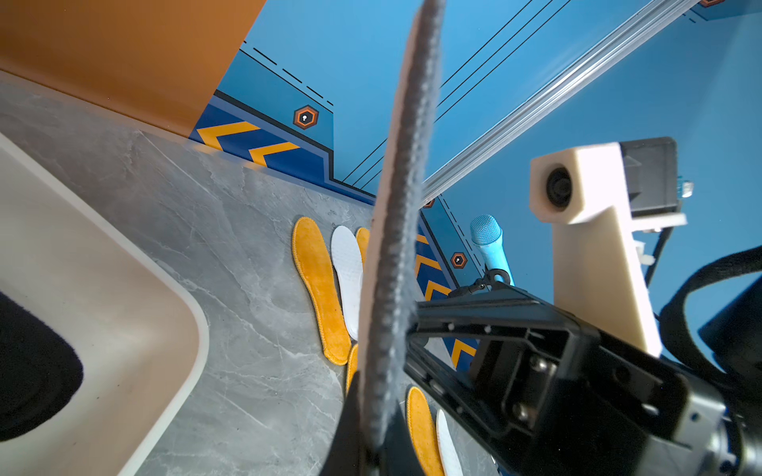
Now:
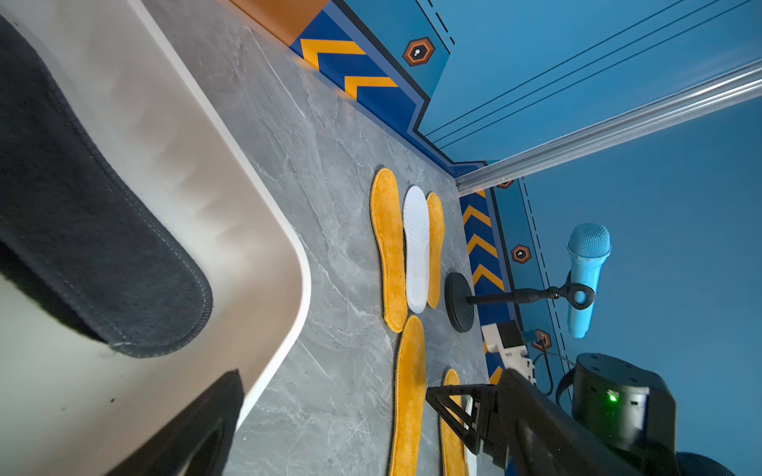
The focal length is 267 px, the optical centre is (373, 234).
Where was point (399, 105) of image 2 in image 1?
[308, 162]
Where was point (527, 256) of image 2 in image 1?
[464, 260]
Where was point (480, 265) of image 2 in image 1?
[429, 282]
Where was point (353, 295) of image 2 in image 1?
[285, 339]
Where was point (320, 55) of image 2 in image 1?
[220, 138]
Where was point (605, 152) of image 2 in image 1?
[494, 157]
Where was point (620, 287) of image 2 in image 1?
[541, 263]
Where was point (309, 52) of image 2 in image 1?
[208, 138]
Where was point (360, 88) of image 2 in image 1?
[266, 156]
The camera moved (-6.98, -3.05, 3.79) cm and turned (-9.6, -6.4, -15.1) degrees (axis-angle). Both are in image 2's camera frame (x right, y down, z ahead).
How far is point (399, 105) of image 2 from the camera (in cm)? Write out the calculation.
Same point in image 1: (308, 162)
Lens distortion: small, but non-square pixels can throw off triangulation
Estimated depth ≈ 48.9 cm
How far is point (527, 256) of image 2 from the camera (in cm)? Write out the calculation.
Same point in image 1: (464, 260)
Lens distortion: small
Without the rotation = (464, 260) rotated by (9.6, 6.4, 15.1) degrees = (493, 243)
Disparity in x = 493 - 527 = -34 px
Pixels from centre = 493 - 373 = 120 px
Depth = (focal length · move right - pixels from centre · move ahead) / disparity = (267 · (-6.98) - 120 · 3.79) / (-34) = (-1863.66 - 454.8) / (-34) = -2318.46 / (-34) = 68.2 cm
